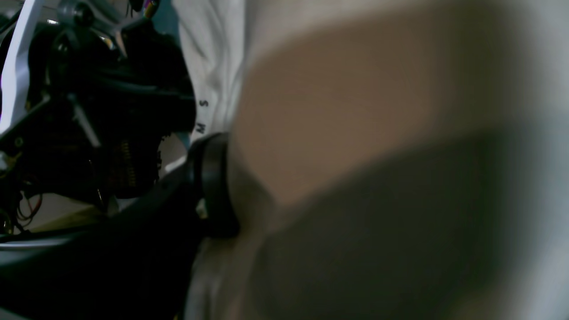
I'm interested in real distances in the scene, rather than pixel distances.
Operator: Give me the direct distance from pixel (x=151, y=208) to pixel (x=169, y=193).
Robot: 0.7 cm
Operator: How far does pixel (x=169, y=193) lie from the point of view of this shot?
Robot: 7.2 cm
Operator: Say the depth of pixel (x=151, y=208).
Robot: 6.7 cm
